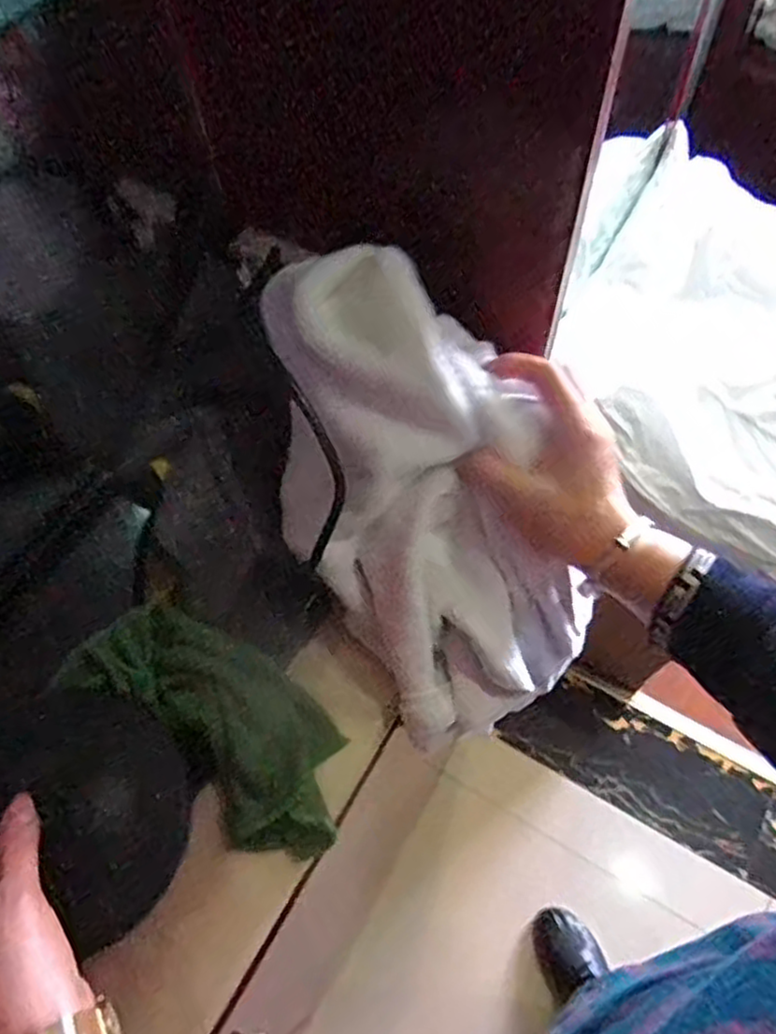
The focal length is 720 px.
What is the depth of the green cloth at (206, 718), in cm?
46.2
